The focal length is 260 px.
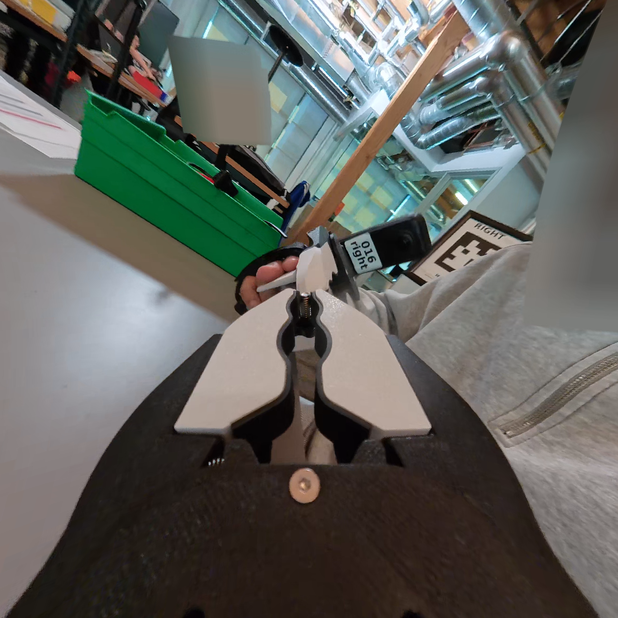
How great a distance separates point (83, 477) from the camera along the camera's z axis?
0.402 feet

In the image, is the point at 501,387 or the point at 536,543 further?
the point at 501,387

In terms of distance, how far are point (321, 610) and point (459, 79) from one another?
10.527 feet

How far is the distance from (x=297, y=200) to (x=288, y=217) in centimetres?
16.5

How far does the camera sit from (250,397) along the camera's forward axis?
0.071 metres

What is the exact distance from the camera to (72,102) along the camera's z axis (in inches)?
89.14

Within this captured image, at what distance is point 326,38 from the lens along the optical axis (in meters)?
3.978

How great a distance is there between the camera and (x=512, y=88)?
2.007m

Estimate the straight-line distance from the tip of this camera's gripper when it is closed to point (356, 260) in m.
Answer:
0.152

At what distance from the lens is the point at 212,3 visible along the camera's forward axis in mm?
4889

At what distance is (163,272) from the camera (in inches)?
12.01

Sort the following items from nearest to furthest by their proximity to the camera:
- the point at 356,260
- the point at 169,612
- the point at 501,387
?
the point at 169,612
the point at 501,387
the point at 356,260

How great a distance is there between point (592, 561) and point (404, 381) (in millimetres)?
171

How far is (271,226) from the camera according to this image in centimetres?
38.5

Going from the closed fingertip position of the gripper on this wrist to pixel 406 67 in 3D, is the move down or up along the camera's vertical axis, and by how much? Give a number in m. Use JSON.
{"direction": "up", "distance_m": 3.042}

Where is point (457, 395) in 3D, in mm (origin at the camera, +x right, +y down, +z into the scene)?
(41, 24, 72)

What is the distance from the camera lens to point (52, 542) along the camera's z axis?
102 millimetres

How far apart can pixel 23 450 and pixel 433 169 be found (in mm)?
4893

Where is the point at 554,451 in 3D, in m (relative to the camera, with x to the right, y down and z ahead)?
(0.167, 0.097, 0.176)

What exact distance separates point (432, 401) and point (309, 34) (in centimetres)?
571.9

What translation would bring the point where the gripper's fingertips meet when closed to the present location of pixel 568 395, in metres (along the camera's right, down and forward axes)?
(0.189, 0.071, 0.043)

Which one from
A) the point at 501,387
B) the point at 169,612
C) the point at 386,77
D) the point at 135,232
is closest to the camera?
the point at 169,612

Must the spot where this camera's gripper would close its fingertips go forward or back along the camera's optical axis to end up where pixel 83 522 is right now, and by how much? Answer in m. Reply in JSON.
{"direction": "back", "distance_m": 0.096}

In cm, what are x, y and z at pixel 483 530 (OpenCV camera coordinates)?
(3.0, 3.8, 4.4)

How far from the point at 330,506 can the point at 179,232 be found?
424 millimetres

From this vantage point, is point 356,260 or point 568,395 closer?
point 568,395

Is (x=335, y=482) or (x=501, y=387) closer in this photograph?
(x=335, y=482)
